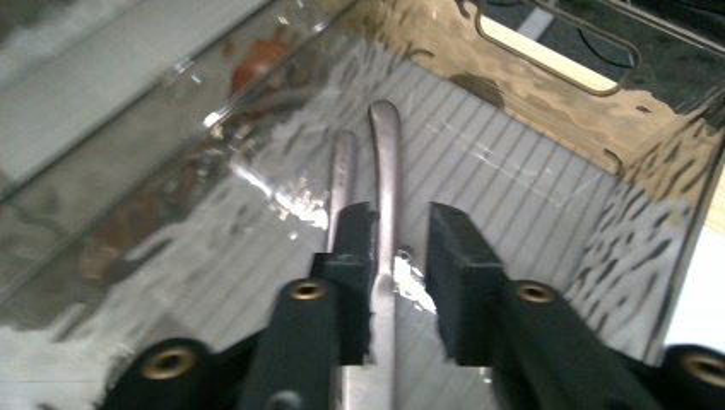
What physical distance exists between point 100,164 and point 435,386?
16.2cm

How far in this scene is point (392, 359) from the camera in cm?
16.7

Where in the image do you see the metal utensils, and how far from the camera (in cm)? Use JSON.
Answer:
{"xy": [387, 180], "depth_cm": 20.3}

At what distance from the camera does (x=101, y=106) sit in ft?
0.720

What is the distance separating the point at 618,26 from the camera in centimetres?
17.2

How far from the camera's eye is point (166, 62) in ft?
0.773

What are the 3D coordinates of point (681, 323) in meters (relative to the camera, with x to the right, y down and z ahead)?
(0.154, 0.056, 0.177)

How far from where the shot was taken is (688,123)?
17.5 centimetres

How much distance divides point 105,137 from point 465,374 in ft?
0.570

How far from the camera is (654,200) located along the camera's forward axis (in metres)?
0.158

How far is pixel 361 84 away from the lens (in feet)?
0.752

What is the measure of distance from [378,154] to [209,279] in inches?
4.32

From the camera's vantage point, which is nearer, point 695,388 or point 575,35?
point 695,388

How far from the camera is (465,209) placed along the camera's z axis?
0.658ft

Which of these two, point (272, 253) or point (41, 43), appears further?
point (41, 43)

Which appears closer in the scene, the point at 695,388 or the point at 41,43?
the point at 695,388

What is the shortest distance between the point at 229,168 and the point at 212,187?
0.014 meters

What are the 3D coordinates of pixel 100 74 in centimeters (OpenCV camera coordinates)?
(-16.3, -8.3, 22.9)
